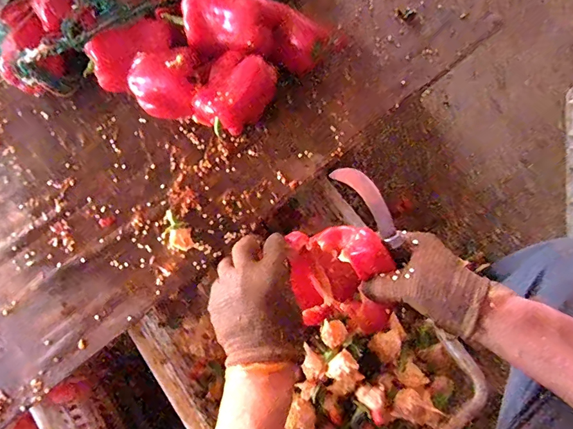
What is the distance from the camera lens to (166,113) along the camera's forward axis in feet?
1.875

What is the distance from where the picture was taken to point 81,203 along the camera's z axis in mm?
574

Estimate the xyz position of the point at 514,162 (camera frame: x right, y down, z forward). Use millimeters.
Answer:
(555, -126, 1006)

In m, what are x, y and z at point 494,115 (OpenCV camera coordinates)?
(0.522, -0.248, 1.033)

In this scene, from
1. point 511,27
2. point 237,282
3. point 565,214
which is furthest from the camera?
point 511,27

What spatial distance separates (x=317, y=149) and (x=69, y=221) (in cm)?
35.9

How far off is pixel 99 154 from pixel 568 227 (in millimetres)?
961

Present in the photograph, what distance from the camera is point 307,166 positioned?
59.1 cm

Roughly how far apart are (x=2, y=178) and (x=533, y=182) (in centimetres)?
106.4

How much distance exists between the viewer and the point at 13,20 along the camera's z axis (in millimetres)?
584

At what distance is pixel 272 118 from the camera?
589 millimetres

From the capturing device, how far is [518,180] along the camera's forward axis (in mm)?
990

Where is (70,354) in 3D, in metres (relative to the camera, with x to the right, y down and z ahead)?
(-0.274, 0.178, 0.523)

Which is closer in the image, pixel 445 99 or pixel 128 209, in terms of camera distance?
pixel 128 209

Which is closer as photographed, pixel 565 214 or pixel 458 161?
pixel 565 214

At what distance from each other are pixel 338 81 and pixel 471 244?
0.546 metres

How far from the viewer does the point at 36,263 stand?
0.551 meters

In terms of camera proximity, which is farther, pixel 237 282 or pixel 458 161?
pixel 458 161

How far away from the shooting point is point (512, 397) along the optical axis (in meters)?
0.486

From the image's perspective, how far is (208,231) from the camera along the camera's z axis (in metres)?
0.560

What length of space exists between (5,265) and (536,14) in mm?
1443

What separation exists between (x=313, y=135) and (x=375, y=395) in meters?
0.366

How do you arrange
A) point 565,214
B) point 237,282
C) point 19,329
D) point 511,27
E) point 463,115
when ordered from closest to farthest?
1. point 237,282
2. point 19,329
3. point 565,214
4. point 463,115
5. point 511,27
